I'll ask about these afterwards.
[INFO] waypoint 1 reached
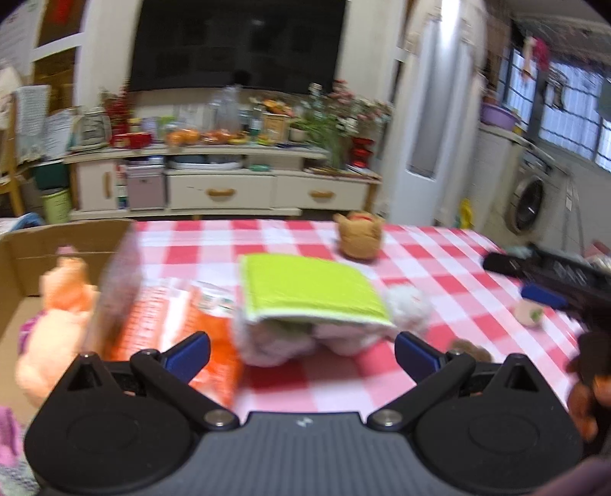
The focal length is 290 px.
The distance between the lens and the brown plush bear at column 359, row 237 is 42.0cm.
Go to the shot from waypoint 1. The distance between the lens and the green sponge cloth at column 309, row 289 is 21.1cm.
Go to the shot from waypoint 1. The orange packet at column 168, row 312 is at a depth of 19.6cm.
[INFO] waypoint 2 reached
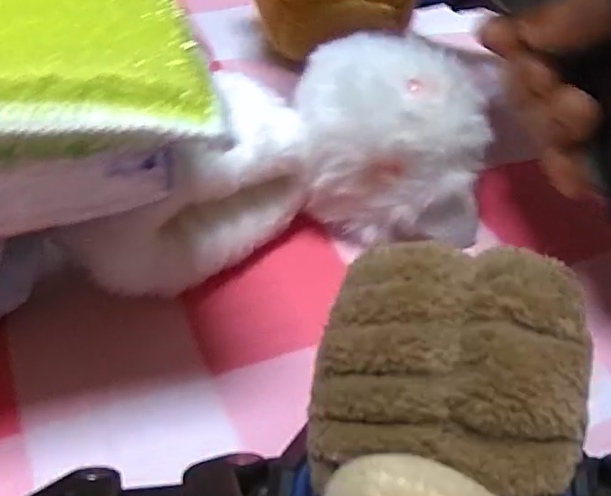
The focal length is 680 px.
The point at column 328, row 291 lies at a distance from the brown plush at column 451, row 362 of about 9.3cm.
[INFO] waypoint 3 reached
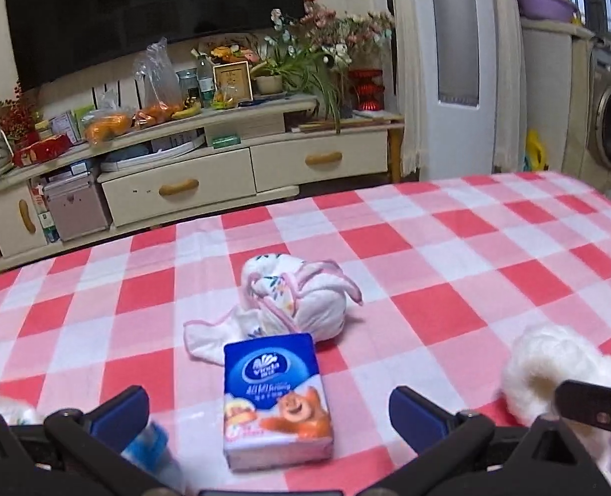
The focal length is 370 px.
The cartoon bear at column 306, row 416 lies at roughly 14.7cm from the camera.
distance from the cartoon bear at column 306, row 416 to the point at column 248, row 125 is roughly 117.9cm
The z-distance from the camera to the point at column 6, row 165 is 101.2cm.
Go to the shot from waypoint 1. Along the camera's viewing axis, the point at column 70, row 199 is 109.0cm out.
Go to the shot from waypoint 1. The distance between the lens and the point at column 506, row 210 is 144.1cm.
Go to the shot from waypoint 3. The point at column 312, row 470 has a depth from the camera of 14.9cm.
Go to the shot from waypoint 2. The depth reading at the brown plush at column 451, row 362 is 10.3cm.
